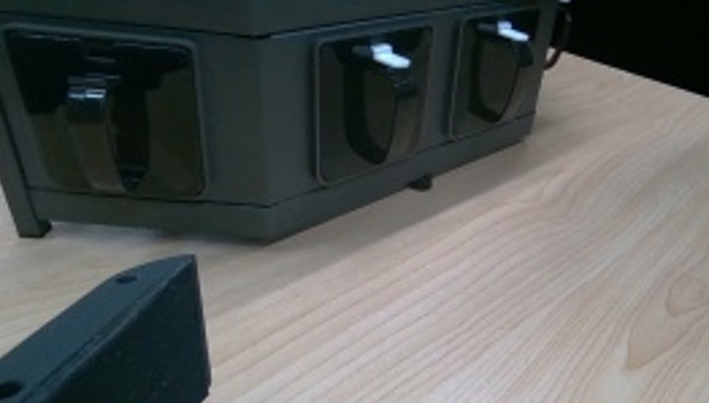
Tell me whether the spot at [39, 350] is closer to the camera than the spot at [339, 41]. Answer yes or no.

Yes.

Tell me whether the spot at [174, 41] is closer to the camera than the spot at [41, 215]. Answer yes or no.

Yes.

Tell me whether the spot at [239, 44] is closer to the camera than the spot at [391, 242]. Answer yes or no.

Yes.

distance camera the spot at [345, 282]
I need it in cm. Leave out the unit.

31.1

Say how far the spot at [174, 41] is from the spot at [345, 282]. I need it in cm. Leave out the unit.

14.0

